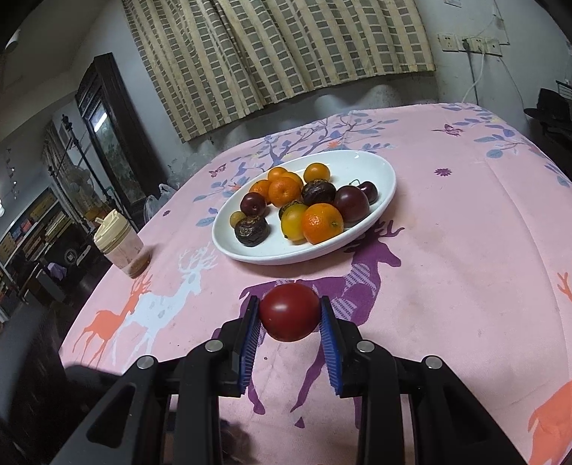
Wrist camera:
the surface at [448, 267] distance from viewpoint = 162 mm.
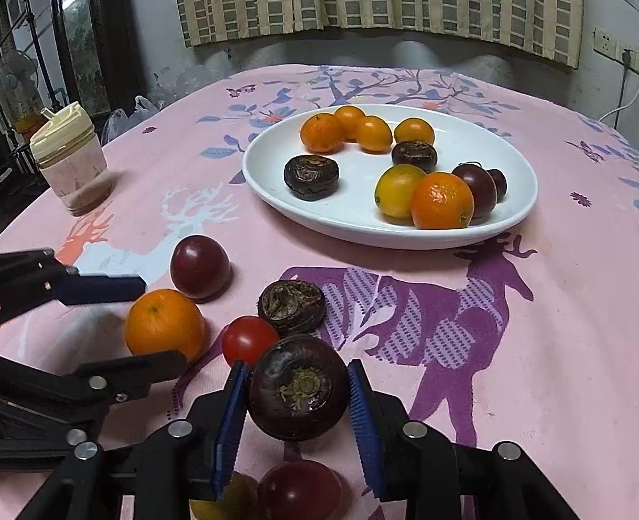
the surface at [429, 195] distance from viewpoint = 183 mm.
